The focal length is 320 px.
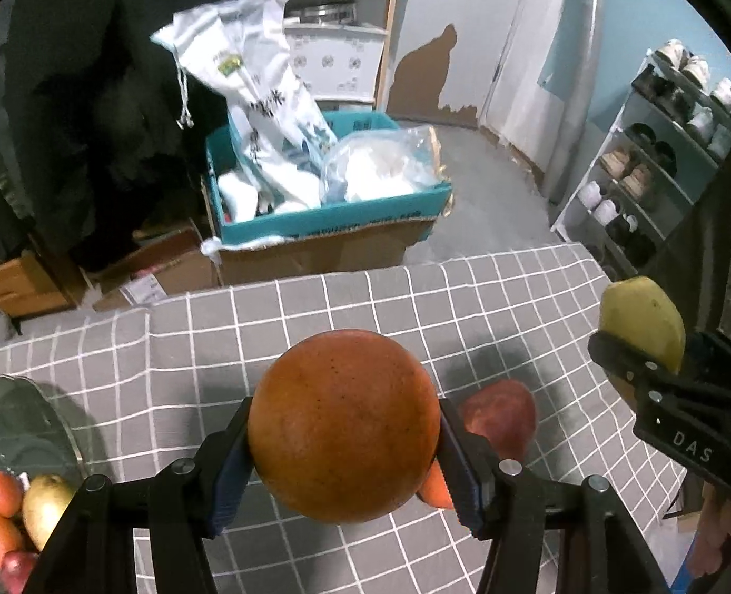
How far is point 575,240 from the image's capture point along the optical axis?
3.611 feet

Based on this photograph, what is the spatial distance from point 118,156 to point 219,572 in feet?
1.876

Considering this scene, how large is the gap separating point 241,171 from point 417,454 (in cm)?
49.5

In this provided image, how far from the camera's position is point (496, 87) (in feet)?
4.634

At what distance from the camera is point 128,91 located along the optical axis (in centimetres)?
31.6

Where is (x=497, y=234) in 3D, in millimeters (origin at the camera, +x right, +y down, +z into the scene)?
(461, -222, 1051)

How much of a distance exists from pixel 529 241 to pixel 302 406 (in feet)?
3.933

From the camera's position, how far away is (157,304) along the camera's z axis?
0.798ft

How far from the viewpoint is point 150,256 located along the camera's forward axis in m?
0.585

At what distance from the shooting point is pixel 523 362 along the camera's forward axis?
315mm

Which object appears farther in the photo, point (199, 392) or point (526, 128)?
point (526, 128)

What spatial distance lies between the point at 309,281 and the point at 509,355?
218mm

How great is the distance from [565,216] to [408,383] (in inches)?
52.24

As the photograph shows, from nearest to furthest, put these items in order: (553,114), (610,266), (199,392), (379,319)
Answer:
(199,392) < (379,319) < (610,266) < (553,114)

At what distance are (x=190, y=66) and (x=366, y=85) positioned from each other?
15.91 inches

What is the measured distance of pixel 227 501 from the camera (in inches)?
2.54

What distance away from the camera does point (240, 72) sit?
0.999 feet

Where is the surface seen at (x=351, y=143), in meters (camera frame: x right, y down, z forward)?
(-0.018, -0.225, 0.436)

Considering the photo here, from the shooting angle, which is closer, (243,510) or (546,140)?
(243,510)

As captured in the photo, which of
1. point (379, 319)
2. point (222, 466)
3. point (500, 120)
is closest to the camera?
point (222, 466)

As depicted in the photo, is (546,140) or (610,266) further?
(546,140)

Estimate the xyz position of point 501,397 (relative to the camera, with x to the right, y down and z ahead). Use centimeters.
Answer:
(10.1, 7.2, 21.6)

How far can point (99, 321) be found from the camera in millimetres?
227
